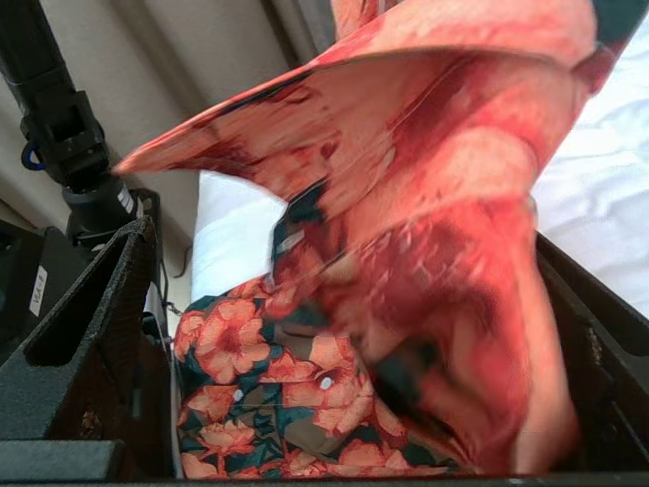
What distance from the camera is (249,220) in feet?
2.094

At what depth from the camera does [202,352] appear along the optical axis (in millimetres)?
524

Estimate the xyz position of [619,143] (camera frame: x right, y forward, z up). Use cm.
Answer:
(31.5, 48.7, 10.7)

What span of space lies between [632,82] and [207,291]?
0.583 metres

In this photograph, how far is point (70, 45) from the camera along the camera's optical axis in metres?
0.879

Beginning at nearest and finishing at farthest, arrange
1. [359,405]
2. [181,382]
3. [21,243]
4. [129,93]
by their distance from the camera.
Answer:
[21,243] → [359,405] → [181,382] → [129,93]

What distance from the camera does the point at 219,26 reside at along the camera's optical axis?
1.046 metres

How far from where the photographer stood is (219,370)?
50.0 cm

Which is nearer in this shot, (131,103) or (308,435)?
(308,435)

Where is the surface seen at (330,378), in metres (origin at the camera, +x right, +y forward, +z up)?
(0.005, 0.437, -0.135)

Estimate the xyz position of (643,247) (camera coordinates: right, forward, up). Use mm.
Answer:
(286, 411, -4)

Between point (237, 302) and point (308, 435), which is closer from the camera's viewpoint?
point (308, 435)

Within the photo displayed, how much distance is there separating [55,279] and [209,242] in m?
0.337

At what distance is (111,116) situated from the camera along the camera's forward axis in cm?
99.5

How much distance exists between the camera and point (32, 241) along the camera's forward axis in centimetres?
32.0

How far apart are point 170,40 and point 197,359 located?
80.3 centimetres

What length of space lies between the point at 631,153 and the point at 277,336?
42.1 centimetres

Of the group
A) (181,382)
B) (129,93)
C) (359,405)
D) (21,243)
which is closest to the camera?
(21,243)

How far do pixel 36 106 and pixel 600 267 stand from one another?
2.032 ft

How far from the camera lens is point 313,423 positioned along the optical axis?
414 millimetres

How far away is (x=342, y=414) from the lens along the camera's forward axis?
0.409 metres

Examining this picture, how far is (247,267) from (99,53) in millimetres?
686

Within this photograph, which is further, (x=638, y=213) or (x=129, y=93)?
(x=129, y=93)
